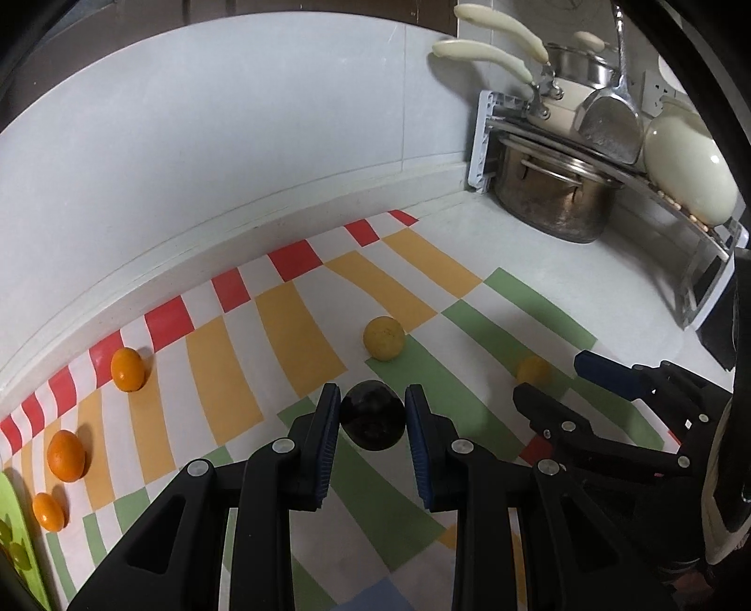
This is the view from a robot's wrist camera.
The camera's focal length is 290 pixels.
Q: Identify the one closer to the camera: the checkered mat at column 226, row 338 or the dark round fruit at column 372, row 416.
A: The dark round fruit, I think.
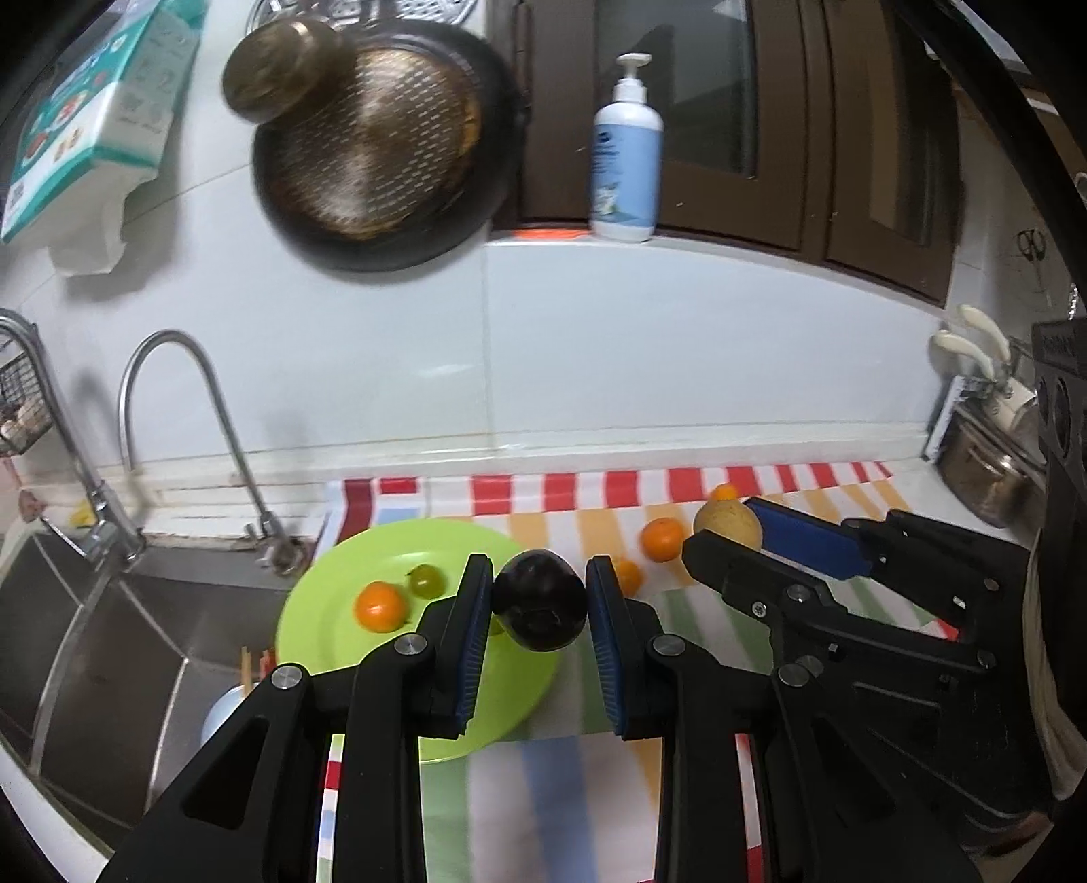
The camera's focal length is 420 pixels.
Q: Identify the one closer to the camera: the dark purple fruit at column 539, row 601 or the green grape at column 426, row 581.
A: The dark purple fruit, I think.
